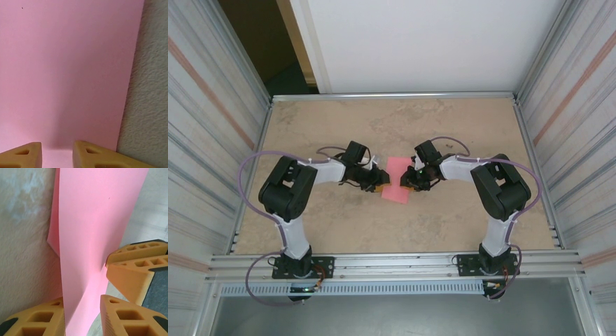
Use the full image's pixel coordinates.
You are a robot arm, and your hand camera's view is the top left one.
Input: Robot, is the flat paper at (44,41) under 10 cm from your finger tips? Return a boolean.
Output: true
